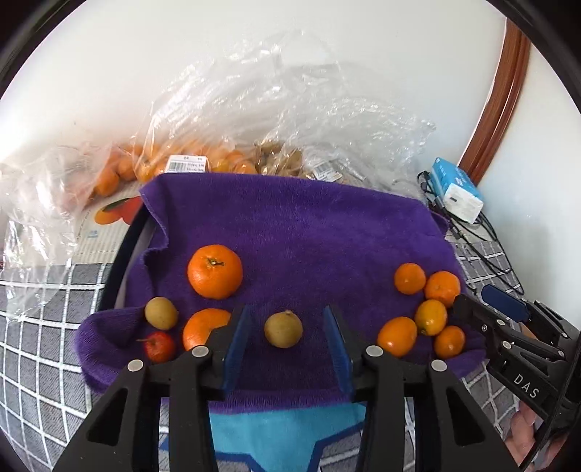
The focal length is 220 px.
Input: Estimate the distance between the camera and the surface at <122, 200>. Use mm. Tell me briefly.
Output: Maybe 230 millimetres.
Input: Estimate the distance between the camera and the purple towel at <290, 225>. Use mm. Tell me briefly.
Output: Maybe 233 millimetres.
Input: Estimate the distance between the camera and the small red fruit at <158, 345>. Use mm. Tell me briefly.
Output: Maybe 122 millimetres.
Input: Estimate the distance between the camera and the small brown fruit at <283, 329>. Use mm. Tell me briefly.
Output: Maybe 142 millimetres.
